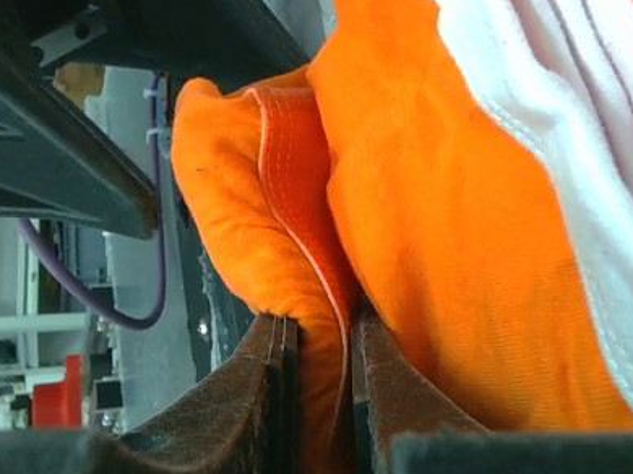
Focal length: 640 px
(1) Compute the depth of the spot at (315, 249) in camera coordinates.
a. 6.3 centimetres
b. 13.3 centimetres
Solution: b
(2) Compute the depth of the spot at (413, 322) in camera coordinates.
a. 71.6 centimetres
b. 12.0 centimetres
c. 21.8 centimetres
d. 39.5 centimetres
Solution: b
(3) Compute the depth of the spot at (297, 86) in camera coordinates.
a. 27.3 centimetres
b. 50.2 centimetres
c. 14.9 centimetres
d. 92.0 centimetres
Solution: c
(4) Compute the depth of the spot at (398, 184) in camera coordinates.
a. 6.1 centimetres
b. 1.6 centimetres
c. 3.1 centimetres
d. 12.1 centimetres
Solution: d
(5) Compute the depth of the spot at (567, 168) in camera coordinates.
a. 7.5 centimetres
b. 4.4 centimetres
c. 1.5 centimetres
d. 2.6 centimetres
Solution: a
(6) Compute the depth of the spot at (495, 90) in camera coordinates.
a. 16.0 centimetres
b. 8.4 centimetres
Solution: b
